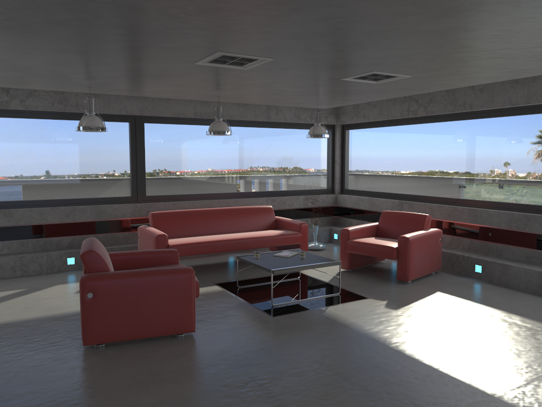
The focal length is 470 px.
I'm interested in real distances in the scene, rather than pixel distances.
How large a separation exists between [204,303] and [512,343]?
3302mm

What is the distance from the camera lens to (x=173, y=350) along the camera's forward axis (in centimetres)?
424

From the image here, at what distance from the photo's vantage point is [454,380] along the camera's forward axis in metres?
3.66

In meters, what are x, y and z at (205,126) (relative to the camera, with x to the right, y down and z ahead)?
(-1.21, -1.43, 8.69)

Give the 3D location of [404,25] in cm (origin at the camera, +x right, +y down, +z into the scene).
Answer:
(93, -124, 327)

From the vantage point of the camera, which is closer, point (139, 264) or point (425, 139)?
point (139, 264)

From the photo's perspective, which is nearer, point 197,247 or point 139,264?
point 139,264

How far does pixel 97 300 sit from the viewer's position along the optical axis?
4215 millimetres

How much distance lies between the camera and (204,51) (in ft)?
13.3

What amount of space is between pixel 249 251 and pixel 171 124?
2.72m

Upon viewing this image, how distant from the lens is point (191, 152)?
8595 millimetres

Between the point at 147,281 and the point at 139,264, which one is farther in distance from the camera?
the point at 139,264

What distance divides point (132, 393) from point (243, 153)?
616cm

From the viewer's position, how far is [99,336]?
4251mm

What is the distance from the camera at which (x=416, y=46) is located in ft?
12.7

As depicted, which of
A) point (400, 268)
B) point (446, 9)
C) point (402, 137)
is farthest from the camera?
point (402, 137)

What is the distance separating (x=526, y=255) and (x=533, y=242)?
204 mm

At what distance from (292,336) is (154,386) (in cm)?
149

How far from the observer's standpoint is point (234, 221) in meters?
8.01

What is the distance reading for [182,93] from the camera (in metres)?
6.62

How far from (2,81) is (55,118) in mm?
1751

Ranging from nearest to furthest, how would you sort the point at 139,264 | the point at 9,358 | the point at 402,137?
the point at 9,358 < the point at 139,264 < the point at 402,137

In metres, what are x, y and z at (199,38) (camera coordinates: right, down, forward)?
(-0.55, -1.27, 3.62)
